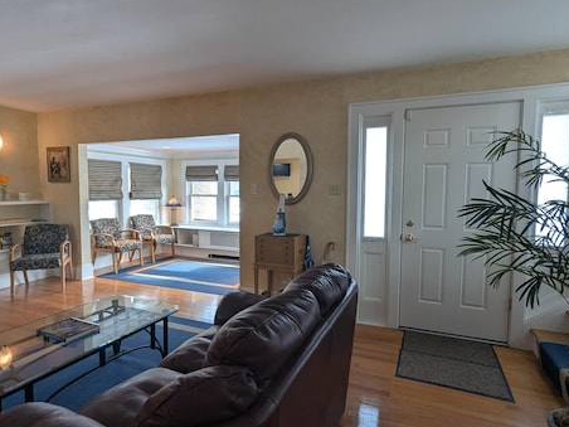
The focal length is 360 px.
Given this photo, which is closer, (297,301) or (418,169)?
(297,301)

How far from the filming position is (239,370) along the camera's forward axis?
103cm

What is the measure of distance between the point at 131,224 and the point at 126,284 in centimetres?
188

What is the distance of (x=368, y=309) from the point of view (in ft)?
11.8

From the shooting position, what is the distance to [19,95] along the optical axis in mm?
4168

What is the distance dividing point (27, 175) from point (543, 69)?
6.21 metres

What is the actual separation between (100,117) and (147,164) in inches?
88.9

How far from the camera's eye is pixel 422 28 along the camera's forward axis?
2.47 metres

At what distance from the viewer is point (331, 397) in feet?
5.59

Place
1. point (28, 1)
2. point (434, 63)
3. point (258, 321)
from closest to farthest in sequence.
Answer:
point (258, 321) < point (28, 1) < point (434, 63)

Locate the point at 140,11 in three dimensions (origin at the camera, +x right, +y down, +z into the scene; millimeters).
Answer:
(-890, -1243, 2200)

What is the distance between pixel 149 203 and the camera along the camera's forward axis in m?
7.18

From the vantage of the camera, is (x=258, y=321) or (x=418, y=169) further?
(x=418, y=169)

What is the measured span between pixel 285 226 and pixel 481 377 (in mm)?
2106

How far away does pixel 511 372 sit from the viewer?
2.69 metres

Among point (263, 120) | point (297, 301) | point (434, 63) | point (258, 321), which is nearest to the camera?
point (258, 321)

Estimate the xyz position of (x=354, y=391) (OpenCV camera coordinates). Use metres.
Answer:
(0.47, 1.19, 2.44)

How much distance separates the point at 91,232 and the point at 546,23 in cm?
603

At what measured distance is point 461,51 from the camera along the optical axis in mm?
2868

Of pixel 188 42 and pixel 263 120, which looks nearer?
pixel 188 42

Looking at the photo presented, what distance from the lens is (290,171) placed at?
3.86 metres

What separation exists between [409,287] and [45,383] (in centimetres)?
300

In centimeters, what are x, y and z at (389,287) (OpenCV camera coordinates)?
(100, 71, 346)
